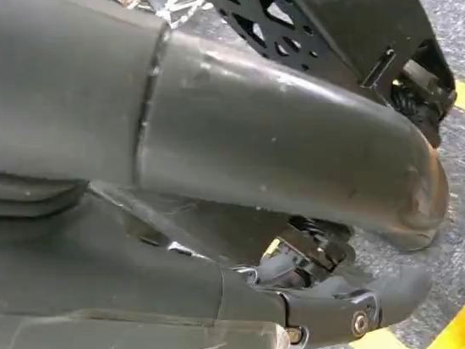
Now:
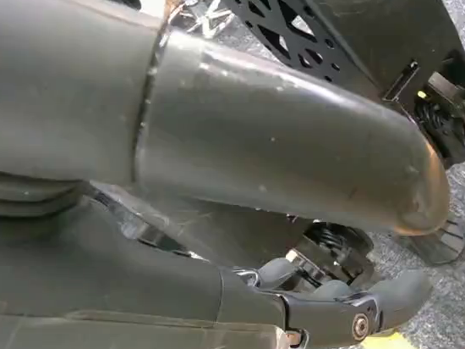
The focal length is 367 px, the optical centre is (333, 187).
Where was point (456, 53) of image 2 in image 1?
[429, 42]
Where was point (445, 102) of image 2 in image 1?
[420, 88]
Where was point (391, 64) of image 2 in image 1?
[368, 52]
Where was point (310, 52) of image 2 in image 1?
[287, 40]
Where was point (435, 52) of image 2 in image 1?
[411, 40]
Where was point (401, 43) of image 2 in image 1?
[377, 31]
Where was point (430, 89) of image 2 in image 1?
[406, 76]
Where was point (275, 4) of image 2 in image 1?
out of view
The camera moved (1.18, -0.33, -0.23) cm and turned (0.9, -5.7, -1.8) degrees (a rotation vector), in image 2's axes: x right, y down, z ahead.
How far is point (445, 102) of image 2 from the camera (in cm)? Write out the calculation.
In image 1: (420, 88)
Lens distortion: small
Without the rotation = (420, 88) rotated by (-0.9, 5.7, 1.8) degrees = (462, 95)
Parallax in x = 462 - 445 = 17 px
Pixels from centre = 462 - 333 = 129 px
Depth = (focal length * move right - pixels from centre * move ahead) / parallax = (367 * 1.18 - 129 * (-0.23)) / 17 = (433.06 - (-29.67)) / 17 = 462.73 / 17 = 27.2 cm
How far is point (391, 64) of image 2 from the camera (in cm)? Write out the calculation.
In image 1: (368, 52)
Lens distortion: small
Without the rotation = (368, 52) rotated by (-0.9, 5.7, 1.8) degrees = (409, 58)
Parallax in x = 409 - 391 = 18 px
Pixels from centre = 409 - 333 = 76 px
Depth = (focal length * move right - pixels from centre * move ahead) / parallax = (367 * 1.18 - 76 * (-0.23)) / 18 = (433.06 - (-17.48)) / 18 = 450.54 / 18 = 25.0 cm
